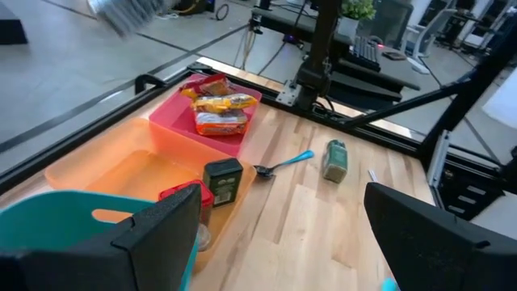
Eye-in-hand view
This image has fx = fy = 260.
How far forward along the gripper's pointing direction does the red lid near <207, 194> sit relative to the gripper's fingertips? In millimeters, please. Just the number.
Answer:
221
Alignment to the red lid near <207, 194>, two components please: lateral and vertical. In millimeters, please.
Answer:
left by 85 / down by 128
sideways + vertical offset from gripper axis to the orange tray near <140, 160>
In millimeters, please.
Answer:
left by 237 / down by 135
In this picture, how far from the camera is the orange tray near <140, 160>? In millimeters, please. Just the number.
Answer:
491
